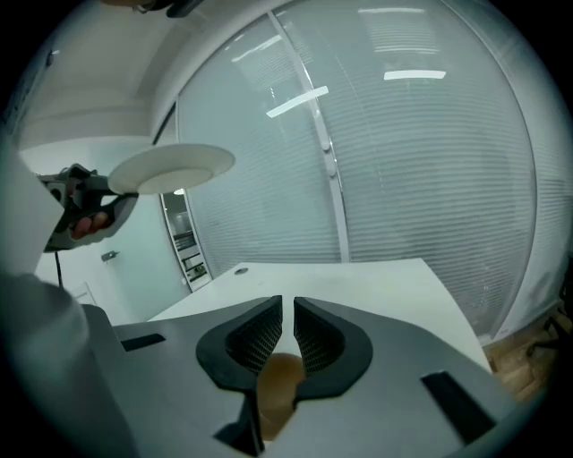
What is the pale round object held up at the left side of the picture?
It is a white plate.
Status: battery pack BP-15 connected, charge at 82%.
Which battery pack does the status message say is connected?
Battery pack BP-15
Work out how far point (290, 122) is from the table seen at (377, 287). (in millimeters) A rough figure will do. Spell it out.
six hundred eighty-eight millimetres
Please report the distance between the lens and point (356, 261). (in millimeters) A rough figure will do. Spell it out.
five hundred thirteen millimetres
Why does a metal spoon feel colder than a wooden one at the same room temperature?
Metal conducts heat away from your hand faster than wood does.
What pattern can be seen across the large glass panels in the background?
The glass panels show fine horizontal lines, like closed blinds.
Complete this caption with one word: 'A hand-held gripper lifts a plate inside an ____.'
Office
